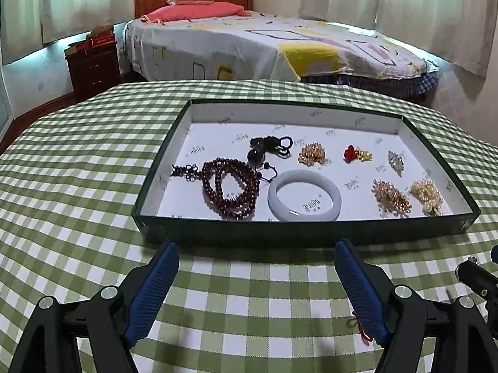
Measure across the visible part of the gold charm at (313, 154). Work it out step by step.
Real size: about 3.3 cm
Endpoints: (298, 156), (325, 153)
Apparent size = sqrt((325 - 298)^2 + (156 - 153)^2) = 27 px
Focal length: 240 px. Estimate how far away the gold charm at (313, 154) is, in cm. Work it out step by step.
Depth = focal length * real size / apparent size = 240 * 3.3 / 27 = 29.3 cm
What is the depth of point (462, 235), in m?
0.196
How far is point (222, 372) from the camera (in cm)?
11.3
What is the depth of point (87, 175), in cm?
23.9
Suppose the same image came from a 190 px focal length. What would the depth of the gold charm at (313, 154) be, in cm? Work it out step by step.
Depth = focal length * real size / apparent size = 190 * 3.3 / 27 = 23.2 cm
